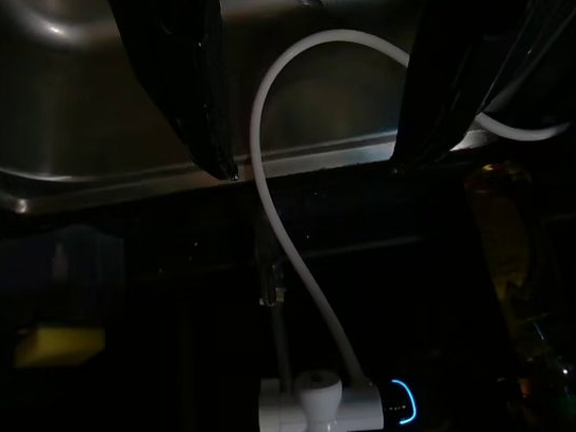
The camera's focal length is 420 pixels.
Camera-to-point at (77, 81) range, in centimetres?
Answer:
45.2
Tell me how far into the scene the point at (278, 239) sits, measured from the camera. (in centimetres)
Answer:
43.2
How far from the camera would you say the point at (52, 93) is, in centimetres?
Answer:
43.5
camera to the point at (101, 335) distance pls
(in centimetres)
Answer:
46.6
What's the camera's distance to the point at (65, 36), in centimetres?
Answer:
45.1
